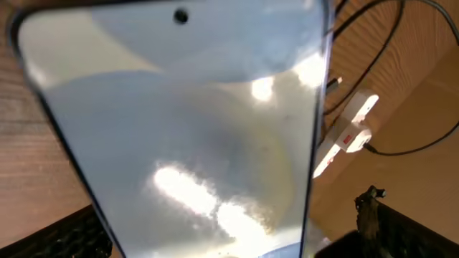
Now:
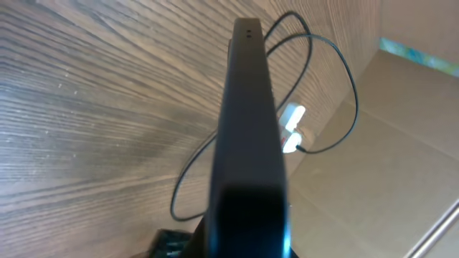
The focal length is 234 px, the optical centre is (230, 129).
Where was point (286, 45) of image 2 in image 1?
[367, 15]
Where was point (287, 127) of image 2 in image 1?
[353, 121]
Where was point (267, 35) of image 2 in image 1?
[342, 3]
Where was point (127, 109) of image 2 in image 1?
hidden
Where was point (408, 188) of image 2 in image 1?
out of view
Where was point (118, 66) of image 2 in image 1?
hidden
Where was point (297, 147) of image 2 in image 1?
[365, 145]
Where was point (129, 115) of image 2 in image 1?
hidden
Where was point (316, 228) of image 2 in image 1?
hidden
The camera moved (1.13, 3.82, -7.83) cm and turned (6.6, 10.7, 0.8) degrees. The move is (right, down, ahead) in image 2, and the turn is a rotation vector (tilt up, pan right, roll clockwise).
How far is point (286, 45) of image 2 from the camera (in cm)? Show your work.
Same point in image 1: (367, 15)
Lens distortion: small
Corrected for the turn = (367, 15) rotated by (-6.6, -10.7, -0.8) degrees = (308, 53)
Parallax in x = 308 − 286 = 22 px
Pixels from centre = 308 − 230 = 78 px
Depth = (focal length × move right − pixels from centre × move ahead) ÷ parallax = (234 × 1.13 − 78 × (-7.83)) ÷ 22 = (264.42 − (-610.74)) ÷ 22 = 875.16 ÷ 22 = 39.8 cm
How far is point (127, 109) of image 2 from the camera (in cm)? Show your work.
Same point in image 1: hidden, so can't triangulate
Depth ≈ 24.5 cm
